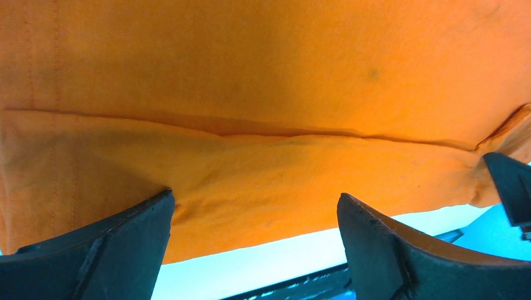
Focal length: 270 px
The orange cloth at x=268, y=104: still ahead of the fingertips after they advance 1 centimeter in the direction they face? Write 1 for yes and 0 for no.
1
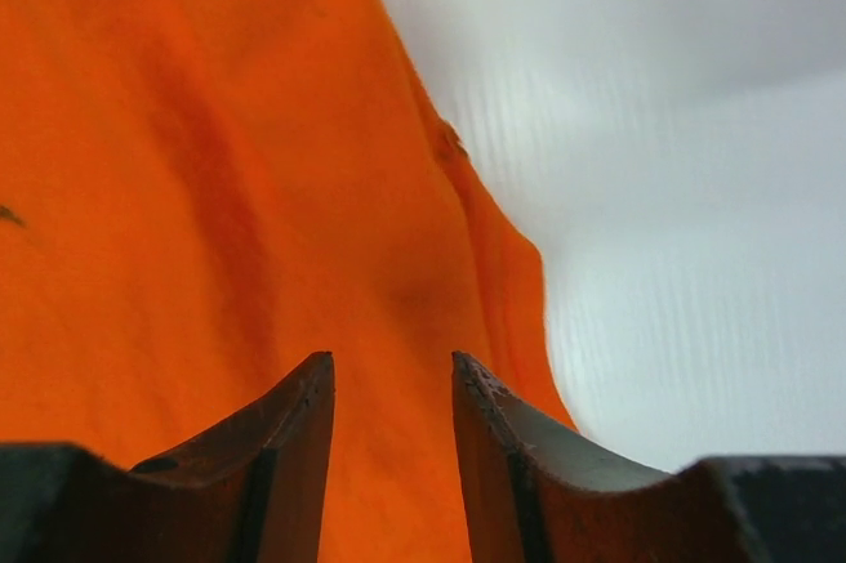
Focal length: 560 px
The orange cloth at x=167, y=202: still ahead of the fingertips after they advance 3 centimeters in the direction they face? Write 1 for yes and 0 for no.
1
